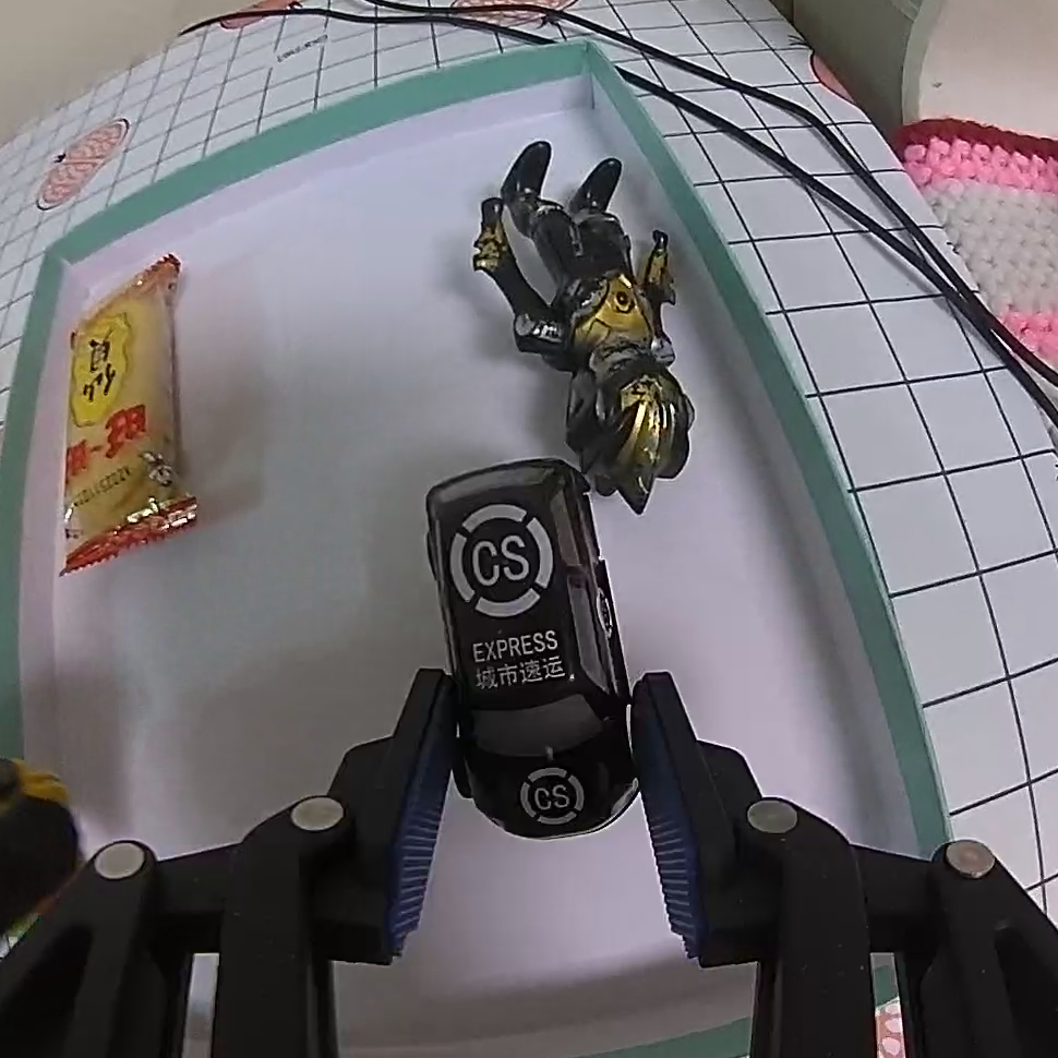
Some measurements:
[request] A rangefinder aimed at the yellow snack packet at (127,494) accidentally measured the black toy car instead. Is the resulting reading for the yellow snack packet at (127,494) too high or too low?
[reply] too low
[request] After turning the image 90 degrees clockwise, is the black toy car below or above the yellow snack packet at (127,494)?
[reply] below
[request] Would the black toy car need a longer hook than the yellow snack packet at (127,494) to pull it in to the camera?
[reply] no
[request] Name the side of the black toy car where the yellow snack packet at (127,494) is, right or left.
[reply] left
